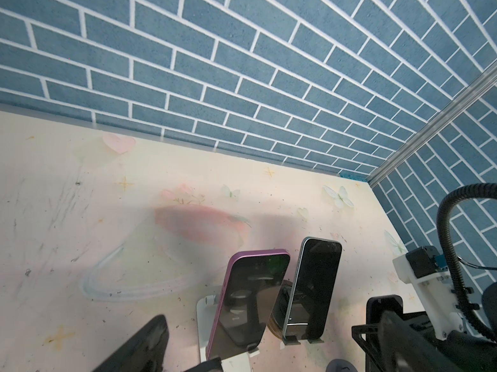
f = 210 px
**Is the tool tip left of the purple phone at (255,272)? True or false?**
False.

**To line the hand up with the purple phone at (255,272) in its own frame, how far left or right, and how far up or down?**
1.8 cm left; 7.7 cm down.

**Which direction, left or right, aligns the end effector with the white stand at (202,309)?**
Left.

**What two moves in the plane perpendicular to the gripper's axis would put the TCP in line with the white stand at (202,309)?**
10.4 cm left; 19.4 cm down.

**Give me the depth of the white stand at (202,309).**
31.5 cm.

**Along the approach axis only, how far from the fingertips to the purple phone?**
10.0 cm.

